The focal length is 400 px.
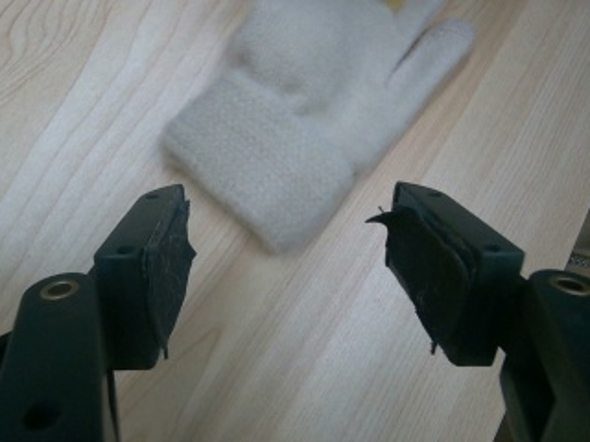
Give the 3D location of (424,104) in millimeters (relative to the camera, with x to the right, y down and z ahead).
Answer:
(66, -61, 212)

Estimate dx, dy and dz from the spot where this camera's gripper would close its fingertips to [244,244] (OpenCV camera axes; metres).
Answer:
(-0.023, 0.004, 0.059)

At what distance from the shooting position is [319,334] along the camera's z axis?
0.558ft

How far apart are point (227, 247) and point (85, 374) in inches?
4.63

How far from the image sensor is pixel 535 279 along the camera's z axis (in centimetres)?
7.6

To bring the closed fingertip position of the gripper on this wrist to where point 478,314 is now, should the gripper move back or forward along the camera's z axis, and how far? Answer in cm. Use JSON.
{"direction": "back", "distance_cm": 3.3}

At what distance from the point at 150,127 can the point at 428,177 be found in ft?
0.44

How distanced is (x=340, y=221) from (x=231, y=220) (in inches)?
1.95

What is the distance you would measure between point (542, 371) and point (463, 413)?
4.90 inches

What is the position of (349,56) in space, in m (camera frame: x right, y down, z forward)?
(0.025, -0.079, 0.192)

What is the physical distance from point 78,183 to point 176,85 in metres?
0.06

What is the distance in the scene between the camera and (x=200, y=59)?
191 mm

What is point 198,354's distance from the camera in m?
0.16

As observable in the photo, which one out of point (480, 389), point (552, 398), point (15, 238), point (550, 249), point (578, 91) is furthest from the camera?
point (578, 91)

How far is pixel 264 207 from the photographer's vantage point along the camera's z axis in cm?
16.3

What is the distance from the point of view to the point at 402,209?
10.4 centimetres

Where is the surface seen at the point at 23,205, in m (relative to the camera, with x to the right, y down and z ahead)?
(-0.113, -0.007, 0.155)

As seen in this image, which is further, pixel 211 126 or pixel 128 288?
pixel 211 126

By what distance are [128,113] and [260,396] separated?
0.14 m

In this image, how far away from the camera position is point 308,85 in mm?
175

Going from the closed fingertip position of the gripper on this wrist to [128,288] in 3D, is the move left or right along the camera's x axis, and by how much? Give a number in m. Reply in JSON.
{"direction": "left", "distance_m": 0.033}

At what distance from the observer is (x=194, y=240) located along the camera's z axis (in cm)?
16.8

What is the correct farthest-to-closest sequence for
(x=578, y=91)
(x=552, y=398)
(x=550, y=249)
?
(x=578, y=91) > (x=550, y=249) > (x=552, y=398)

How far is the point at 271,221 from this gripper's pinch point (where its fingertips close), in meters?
0.05

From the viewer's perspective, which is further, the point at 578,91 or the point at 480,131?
the point at 578,91

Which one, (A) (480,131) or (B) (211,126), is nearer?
(B) (211,126)

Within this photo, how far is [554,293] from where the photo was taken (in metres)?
0.07
